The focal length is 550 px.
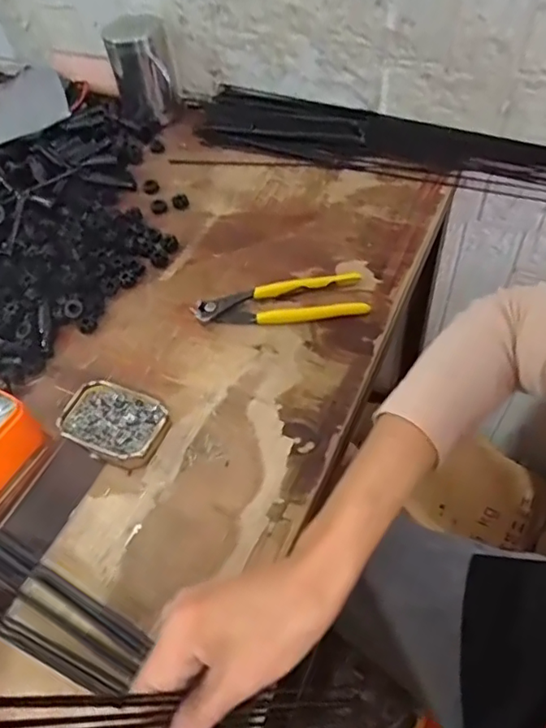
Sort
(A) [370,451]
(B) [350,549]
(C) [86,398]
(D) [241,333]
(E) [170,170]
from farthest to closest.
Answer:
(E) [170,170] > (D) [241,333] > (C) [86,398] > (A) [370,451] > (B) [350,549]

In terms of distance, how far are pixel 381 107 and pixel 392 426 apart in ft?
1.542

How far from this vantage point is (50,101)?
2.403ft

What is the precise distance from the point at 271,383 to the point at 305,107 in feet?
1.291

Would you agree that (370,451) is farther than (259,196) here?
No

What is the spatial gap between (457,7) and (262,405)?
0.430 metres

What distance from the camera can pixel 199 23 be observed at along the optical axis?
26.89 inches

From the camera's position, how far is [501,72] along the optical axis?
0.570 meters

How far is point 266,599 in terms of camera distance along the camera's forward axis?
30.4 centimetres

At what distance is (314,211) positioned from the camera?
2.013ft

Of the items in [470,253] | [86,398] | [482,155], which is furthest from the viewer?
[470,253]

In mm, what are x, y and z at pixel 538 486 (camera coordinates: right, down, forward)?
(510, 235, 1047)

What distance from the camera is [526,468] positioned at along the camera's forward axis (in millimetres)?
1022

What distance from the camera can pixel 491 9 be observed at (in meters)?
0.526

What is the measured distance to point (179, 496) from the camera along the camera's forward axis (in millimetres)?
434

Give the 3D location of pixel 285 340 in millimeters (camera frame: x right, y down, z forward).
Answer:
(12, -23, 513)

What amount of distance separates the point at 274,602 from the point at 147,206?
0.487 m

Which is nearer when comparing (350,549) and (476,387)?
(350,549)

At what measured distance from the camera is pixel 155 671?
0.923 ft

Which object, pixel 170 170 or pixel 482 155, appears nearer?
pixel 482 155

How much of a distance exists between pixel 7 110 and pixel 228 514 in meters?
0.669

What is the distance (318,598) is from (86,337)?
0.343m

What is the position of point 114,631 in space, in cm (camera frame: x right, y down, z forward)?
(-10.4, 17.7, 36.0)
